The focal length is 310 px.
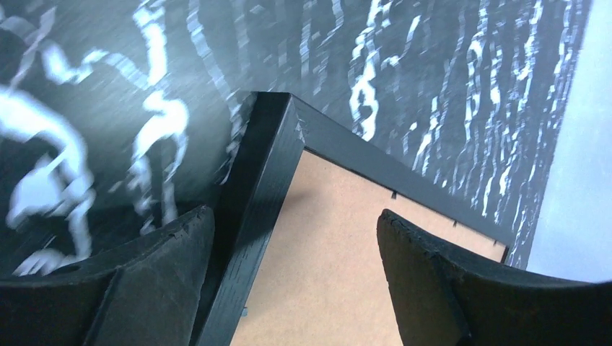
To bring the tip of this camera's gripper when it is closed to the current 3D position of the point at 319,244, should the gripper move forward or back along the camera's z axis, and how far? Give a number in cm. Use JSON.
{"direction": "forward", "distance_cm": 4.0}

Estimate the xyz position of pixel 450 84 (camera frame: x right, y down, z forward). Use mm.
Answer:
(126, -77, 260)

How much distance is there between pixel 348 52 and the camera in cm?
18.1

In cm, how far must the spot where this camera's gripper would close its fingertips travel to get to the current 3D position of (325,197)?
3.6

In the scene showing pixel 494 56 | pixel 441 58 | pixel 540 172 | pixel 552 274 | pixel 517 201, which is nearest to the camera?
pixel 441 58

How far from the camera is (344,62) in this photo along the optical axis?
18.1 centimetres

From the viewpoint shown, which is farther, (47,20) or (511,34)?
(511,34)

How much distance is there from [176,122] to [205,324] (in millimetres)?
90

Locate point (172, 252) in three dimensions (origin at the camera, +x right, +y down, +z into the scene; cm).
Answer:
(-4.1, 2.5, 10.0)

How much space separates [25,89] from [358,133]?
163 mm

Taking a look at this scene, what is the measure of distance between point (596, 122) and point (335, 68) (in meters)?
0.621

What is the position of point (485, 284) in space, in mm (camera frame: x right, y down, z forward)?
(38, 22, 64)

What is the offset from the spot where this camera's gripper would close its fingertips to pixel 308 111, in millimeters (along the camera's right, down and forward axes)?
(6, -49, 1)

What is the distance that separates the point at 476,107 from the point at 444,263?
27.1 cm

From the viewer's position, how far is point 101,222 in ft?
0.397

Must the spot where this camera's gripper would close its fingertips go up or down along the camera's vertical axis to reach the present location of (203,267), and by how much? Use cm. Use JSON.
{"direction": "down", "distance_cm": 2.1}

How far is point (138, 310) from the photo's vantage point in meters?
0.079

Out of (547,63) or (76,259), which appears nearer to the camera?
(76,259)

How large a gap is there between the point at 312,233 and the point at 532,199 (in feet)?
1.622

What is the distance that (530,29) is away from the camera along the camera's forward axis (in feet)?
1.118

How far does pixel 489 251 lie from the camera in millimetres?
415

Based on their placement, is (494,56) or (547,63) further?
(547,63)

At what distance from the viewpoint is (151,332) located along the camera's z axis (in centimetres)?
8.6

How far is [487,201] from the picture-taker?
0.376m

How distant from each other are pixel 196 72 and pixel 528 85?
412mm

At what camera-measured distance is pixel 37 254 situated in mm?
110

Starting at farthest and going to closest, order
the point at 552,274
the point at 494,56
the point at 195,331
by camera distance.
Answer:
the point at 552,274 → the point at 494,56 → the point at 195,331
